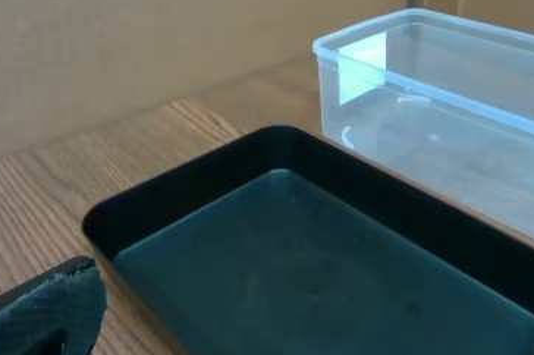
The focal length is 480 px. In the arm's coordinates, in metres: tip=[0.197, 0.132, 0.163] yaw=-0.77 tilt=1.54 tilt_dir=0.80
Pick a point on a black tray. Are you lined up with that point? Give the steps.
Black tray: pixel (324, 276)
Going straight down, the gripper lands: below the picture
Offset right in the picture ≈ 0.005 m
Offset up in the picture ≈ 0.168 m
Picture right, in the arm's axes = (cos(yaw), sin(yaw)) = (cos(-0.77), sin(-0.77)) = (0.718, -0.696)
Picture up, in the arm's axes = (-sin(yaw), cos(yaw)) = (0.696, 0.718)
Move = offset right · picture right + offset up · picture up = 0.005 · (0.718, -0.696) + 0.168 · (0.696, 0.718) = (0.121, 0.117) m
Goal = tip + move = (0.197, 0.132) + (0.121, 0.117) = (0.318, 0.249) m
Distance to move = √(0.121² + 0.117²) = 0.168 m
Lined up (within 0.02 m)? 0.168 ≥ 0.02, so no
